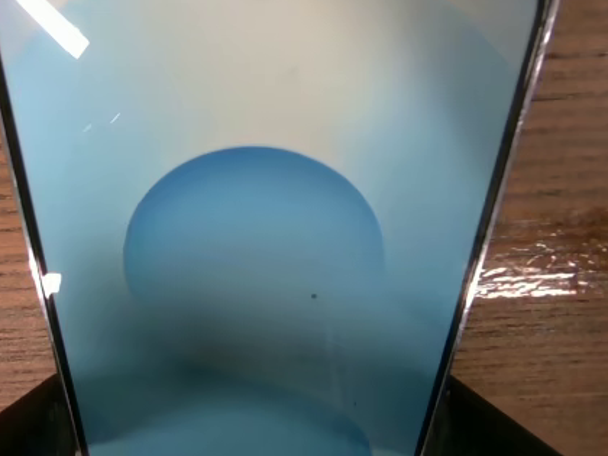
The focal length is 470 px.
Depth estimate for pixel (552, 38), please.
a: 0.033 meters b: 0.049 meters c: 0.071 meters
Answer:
c
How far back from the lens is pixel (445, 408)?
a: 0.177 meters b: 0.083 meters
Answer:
b
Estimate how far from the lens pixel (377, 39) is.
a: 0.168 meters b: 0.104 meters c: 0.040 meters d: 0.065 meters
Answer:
d
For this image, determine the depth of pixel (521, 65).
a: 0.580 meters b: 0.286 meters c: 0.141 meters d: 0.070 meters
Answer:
d
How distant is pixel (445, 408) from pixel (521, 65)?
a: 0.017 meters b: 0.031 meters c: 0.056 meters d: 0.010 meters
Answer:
c
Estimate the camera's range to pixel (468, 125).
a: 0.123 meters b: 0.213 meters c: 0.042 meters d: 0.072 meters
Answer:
d
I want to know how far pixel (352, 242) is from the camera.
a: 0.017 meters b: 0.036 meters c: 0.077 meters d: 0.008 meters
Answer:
c
